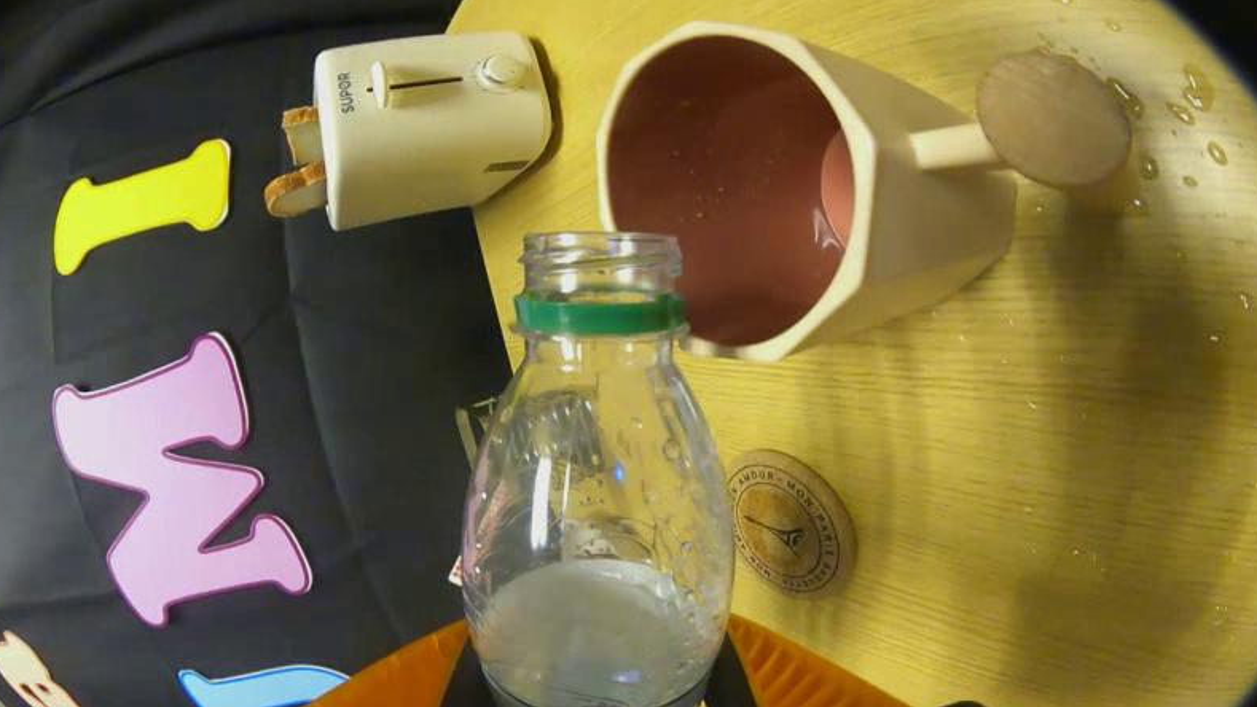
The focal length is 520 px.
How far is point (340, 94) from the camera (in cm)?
21.8
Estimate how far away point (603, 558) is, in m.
0.089
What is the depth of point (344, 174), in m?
0.252
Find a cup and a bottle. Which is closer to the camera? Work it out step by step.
Cup: at (792, 236), depth ≈ 13.8 cm
Bottle: at (595, 507), depth ≈ 8.8 cm
Depths: 8.8 < 13.8
Answer: bottle
